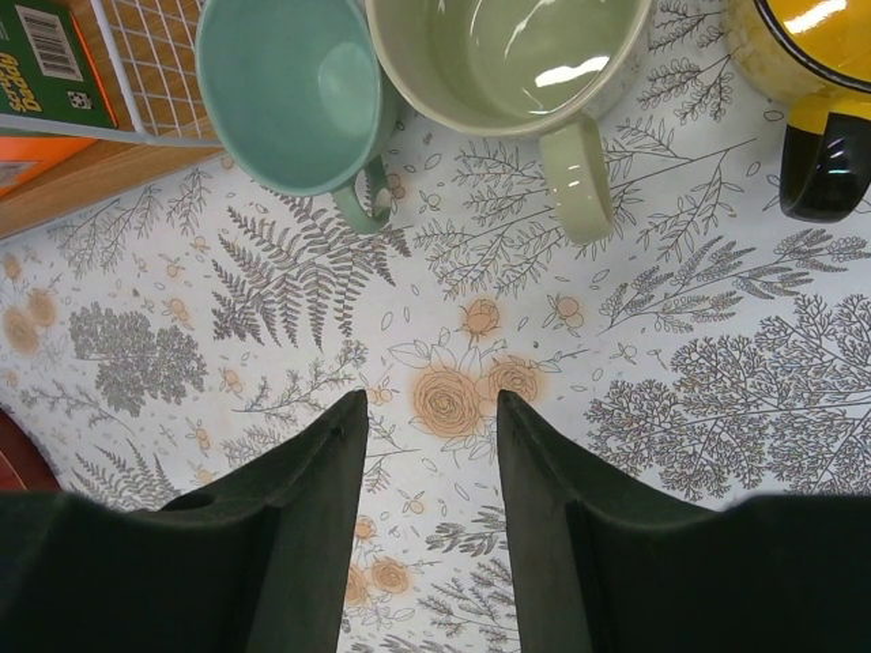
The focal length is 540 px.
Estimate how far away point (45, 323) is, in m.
0.412
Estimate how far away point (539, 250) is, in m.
0.259
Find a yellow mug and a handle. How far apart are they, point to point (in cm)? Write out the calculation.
Yellow mug: at (824, 74), depth ≈ 13.5 cm
Handle: at (826, 162), depth ≈ 14.7 cm
Difference across the image ≈ 2.1 cm
Depth difference = 14.7 - 13.5 = 1.2 cm
Total distance = √(difference across the image² + depth difference²) = √(2.1² + 1.2²) = 2.4 cm
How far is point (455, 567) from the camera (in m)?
0.337
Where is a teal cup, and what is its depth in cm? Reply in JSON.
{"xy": [301, 101], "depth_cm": 26.3}
